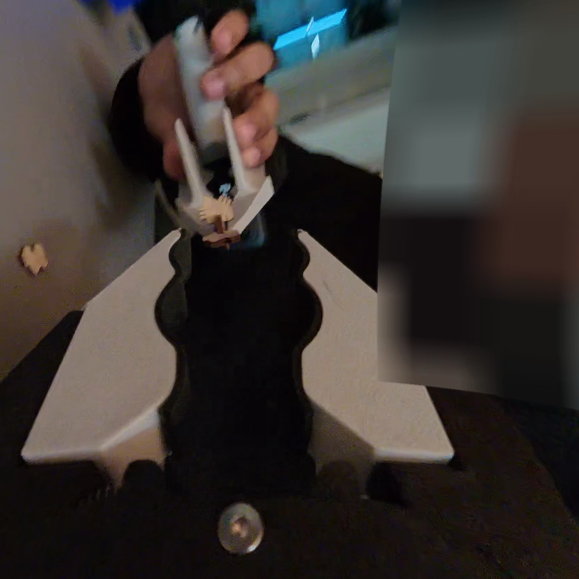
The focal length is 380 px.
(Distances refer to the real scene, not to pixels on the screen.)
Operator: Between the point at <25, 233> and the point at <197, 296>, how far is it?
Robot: 18.9 cm
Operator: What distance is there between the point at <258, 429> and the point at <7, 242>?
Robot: 21.4 cm
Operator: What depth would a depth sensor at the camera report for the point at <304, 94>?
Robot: 347.5 cm
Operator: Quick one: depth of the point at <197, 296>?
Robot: 35.7 cm
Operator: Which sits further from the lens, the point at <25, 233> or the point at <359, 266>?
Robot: the point at <359, 266>
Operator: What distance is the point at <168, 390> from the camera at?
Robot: 7.2 cm
